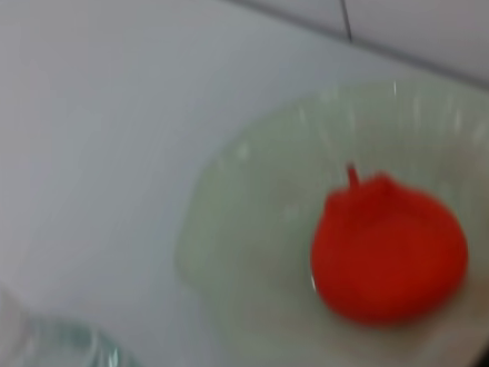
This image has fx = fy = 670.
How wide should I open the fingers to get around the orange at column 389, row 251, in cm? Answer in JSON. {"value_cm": 7.9}
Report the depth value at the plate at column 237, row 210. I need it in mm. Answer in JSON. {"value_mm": 416}
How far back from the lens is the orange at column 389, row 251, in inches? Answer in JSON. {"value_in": 13.3}
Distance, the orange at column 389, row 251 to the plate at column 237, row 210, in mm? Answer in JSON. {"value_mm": 118}
